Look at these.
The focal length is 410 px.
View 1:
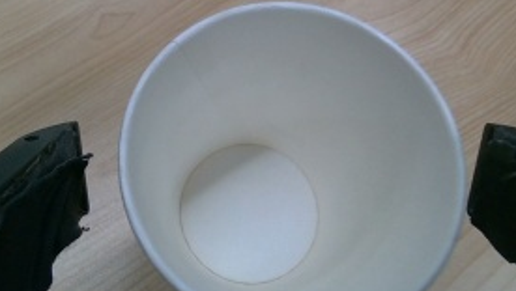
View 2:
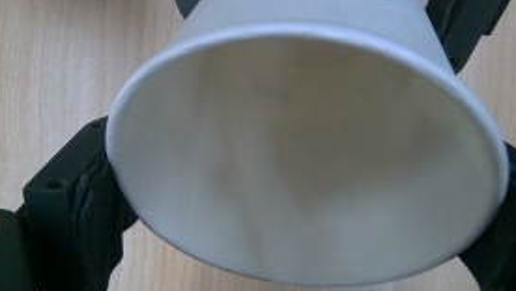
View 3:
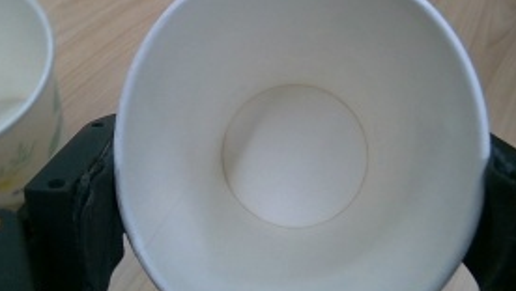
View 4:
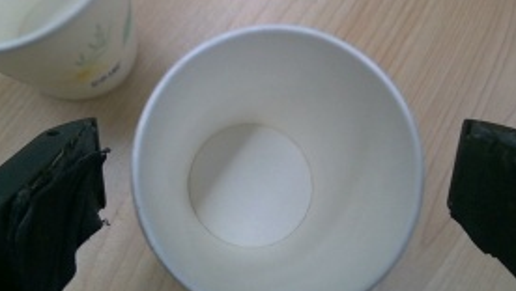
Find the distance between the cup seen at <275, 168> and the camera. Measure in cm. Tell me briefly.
Estimated at 17.8 cm.
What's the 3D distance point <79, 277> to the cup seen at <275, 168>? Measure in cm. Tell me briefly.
I'd say 9.4 cm.
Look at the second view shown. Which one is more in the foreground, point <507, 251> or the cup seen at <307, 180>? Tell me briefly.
Point <507, 251> sits closer.
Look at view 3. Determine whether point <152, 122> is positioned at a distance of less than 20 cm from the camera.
yes
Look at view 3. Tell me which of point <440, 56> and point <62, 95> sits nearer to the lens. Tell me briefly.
That's point <440, 56>.
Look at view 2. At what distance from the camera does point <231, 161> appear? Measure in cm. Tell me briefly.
Approximately 10.1 cm.
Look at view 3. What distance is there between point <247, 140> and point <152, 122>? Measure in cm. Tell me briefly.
Roughly 5.1 cm.
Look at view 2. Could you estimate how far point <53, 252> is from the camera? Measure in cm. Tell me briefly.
Its depth is about 7.2 cm.
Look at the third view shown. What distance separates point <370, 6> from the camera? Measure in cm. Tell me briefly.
8.9 cm from the camera.
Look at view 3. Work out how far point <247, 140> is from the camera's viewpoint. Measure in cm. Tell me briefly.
13.5 cm, roughly.
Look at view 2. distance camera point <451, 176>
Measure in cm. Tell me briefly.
8.0 cm.
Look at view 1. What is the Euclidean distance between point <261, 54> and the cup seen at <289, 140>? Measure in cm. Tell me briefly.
Somewhere around 5.0 cm.
